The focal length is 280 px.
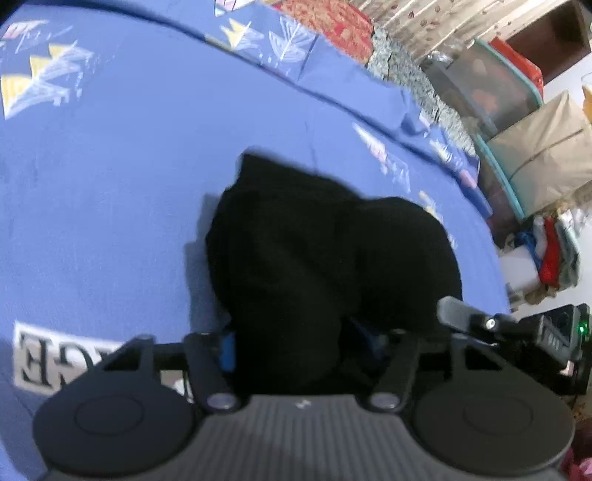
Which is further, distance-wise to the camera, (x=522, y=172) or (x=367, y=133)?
(x=522, y=172)

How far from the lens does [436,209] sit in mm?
468

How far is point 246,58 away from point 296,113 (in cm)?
12.6

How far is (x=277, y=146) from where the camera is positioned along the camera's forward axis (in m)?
0.261

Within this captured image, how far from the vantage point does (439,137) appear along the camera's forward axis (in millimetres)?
655

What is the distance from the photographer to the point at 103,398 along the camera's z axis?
0.049 m

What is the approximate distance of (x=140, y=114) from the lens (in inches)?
6.71

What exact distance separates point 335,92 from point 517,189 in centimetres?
73.4

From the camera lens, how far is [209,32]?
282 millimetres

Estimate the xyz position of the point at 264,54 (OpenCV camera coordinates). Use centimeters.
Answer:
(-5.8, -30.9, 34.1)

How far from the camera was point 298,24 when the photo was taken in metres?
0.358

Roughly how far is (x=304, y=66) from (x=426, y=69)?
1.152 metres

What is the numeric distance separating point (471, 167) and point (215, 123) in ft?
2.689

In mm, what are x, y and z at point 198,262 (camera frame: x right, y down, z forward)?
(-61, 4, 156)

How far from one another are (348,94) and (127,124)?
15.12 inches

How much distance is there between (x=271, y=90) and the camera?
313mm

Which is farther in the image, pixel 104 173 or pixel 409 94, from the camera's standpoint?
pixel 409 94

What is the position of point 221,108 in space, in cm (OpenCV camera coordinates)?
(-7.9, -14.4, 23.6)

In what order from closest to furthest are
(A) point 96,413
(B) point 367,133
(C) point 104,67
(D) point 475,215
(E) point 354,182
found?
(A) point 96,413
(C) point 104,67
(E) point 354,182
(B) point 367,133
(D) point 475,215

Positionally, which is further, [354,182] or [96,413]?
[354,182]

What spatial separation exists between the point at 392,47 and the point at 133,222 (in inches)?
37.54

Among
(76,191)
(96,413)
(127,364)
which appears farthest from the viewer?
(76,191)

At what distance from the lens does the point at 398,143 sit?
1.688 ft
